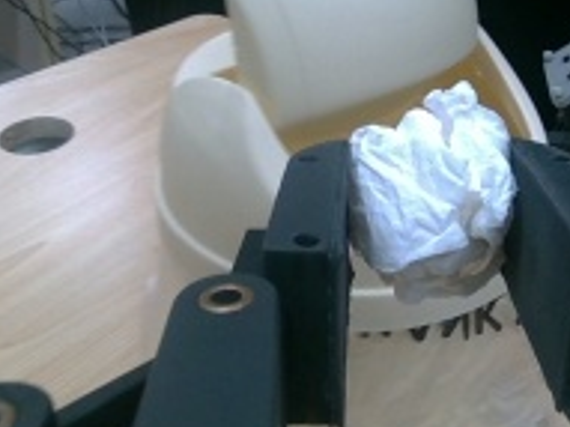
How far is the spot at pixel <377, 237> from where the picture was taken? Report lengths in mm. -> I'd estimate 96 mm.
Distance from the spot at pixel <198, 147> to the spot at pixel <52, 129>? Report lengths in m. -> ~0.336 m
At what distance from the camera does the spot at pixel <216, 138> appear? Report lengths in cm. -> The camera is 17.7 cm from the spot at pixel <216, 138>.
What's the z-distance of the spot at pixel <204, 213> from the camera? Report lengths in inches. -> Estimated at 7.4 in.
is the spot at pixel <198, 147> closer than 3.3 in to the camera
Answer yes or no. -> no
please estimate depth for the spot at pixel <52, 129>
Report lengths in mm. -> I'd say 484 mm.
